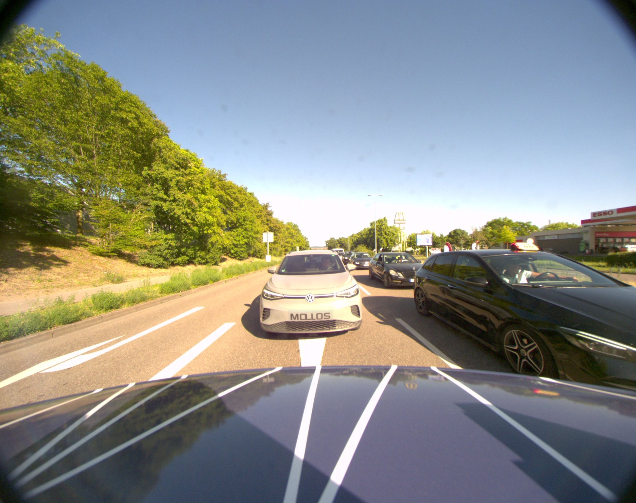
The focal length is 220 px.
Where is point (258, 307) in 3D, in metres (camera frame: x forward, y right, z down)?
(3.97, -1.08, 0.95)

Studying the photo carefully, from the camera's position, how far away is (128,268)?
519 inches

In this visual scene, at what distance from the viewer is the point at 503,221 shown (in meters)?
62.7

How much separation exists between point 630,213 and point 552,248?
15971 mm

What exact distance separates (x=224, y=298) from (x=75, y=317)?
13.8 feet

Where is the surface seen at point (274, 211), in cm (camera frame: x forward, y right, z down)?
(4719, -938, -892)

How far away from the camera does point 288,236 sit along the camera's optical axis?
247ft

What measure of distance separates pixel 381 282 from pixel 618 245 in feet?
165

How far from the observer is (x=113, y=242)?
13.3 metres

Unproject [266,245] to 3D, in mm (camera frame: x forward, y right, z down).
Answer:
(40888, -9602, -1490)

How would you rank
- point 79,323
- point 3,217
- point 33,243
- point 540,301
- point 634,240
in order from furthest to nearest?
point 634,240, point 33,243, point 3,217, point 79,323, point 540,301

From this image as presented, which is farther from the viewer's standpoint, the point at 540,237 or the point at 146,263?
the point at 540,237

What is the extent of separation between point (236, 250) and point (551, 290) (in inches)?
1141

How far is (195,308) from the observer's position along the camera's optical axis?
725cm

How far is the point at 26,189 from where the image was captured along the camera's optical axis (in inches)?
420

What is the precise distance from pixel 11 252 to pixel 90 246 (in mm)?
4205

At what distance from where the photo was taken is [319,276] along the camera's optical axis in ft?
15.1

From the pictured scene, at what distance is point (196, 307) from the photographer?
24.5 feet

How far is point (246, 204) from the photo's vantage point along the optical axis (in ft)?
103

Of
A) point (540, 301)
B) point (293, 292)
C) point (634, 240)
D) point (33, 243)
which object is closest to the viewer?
point (540, 301)

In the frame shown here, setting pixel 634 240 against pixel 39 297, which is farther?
pixel 634 240

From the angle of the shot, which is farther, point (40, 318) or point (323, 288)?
point (40, 318)

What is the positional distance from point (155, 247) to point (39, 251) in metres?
4.88
